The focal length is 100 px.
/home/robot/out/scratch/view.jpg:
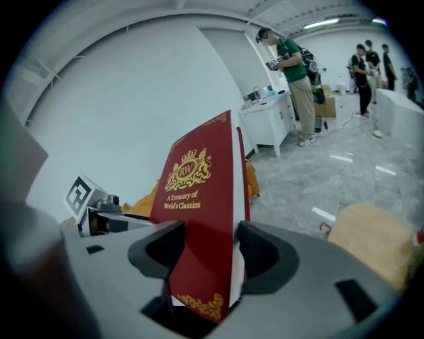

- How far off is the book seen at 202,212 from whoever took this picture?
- Approximately 9.7 cm.
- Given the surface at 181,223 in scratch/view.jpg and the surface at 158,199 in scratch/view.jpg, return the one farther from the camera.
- The surface at 158,199 in scratch/view.jpg.
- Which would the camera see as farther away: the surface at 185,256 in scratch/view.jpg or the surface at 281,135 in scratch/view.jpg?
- The surface at 281,135 in scratch/view.jpg.
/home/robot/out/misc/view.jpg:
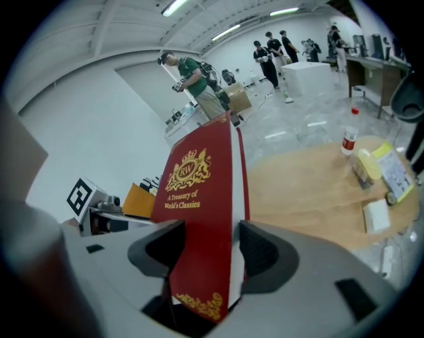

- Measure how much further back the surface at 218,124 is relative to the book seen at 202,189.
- Approximately 3.3 cm.
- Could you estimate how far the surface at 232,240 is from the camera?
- Approximately 8.7 cm.
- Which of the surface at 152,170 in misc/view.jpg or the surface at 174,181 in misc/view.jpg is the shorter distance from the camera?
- The surface at 174,181 in misc/view.jpg.
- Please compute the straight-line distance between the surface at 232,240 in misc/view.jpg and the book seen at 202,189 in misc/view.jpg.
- Approximately 6.7 cm.
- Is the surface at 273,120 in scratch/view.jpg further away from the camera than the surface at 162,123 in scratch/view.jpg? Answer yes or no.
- Yes.
